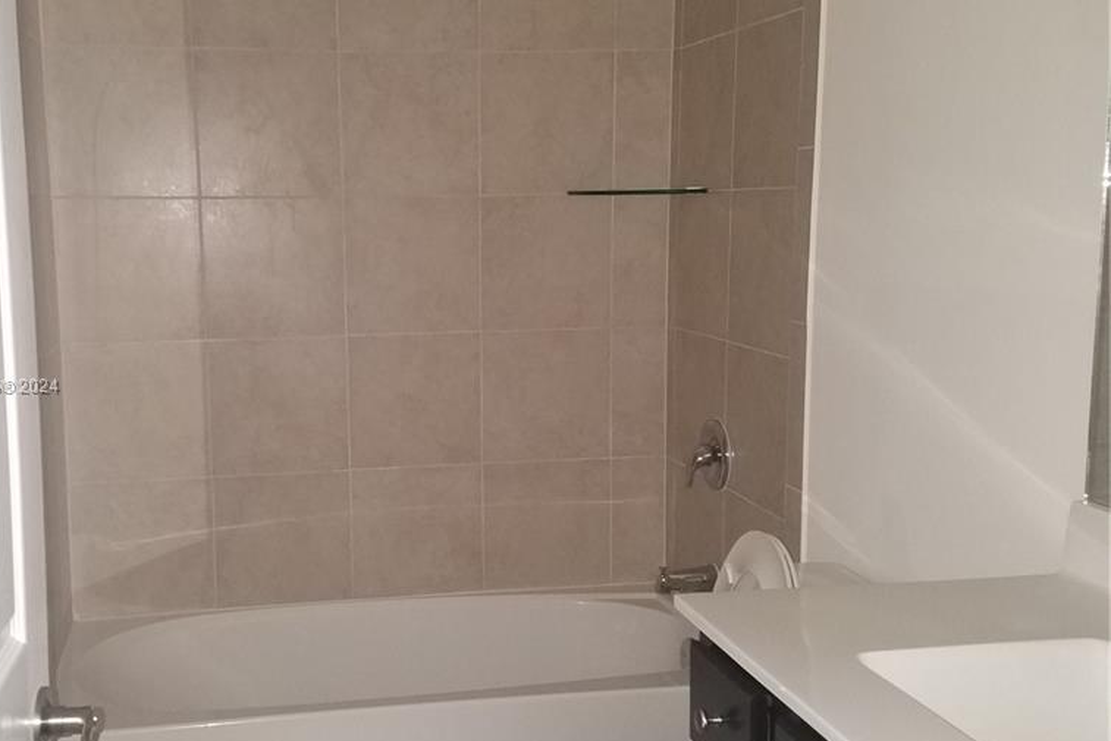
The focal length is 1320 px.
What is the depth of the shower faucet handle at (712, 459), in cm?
305.5
